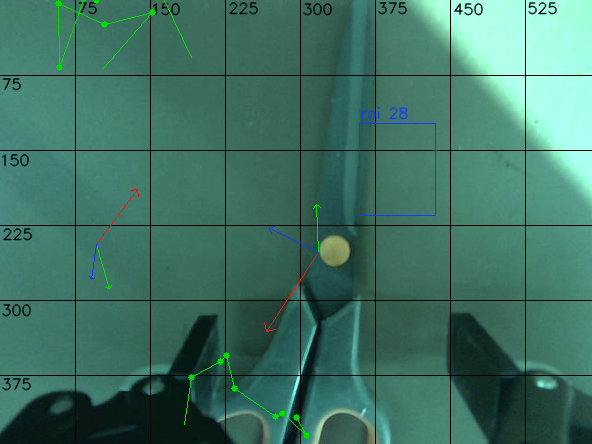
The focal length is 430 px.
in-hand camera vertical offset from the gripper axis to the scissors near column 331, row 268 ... up: 1.0 in
